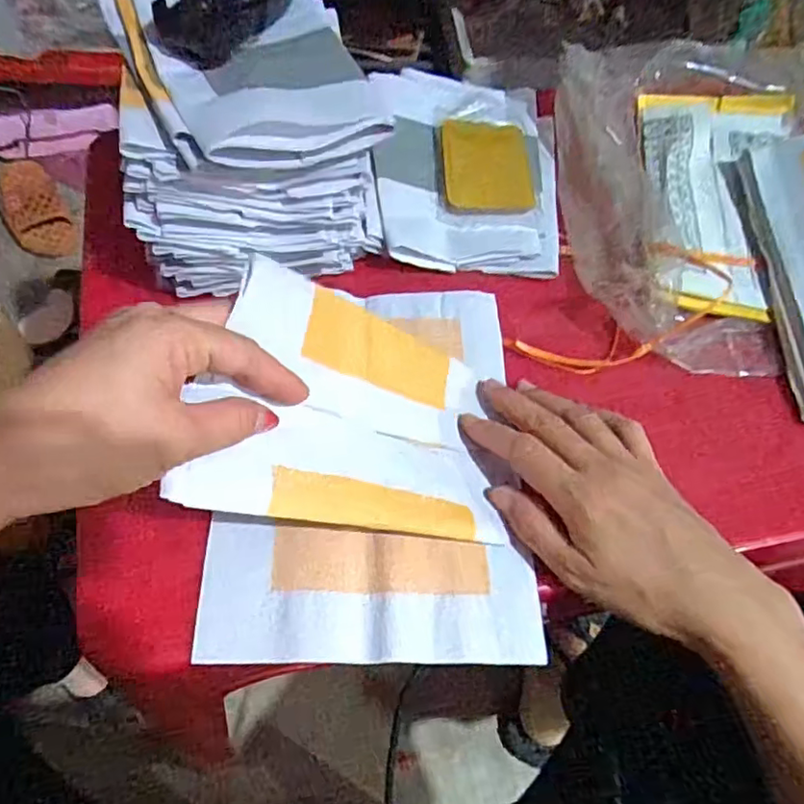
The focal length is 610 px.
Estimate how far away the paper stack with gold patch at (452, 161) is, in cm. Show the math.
Endpoints: (452, 79), (452, 272)
Real size: about 15.5 cm
Apparent size = 272 - 79 = 193 px
Depth = focal length * real size / apparent size = 610 * 15.5 / 193 = 49.0 cm
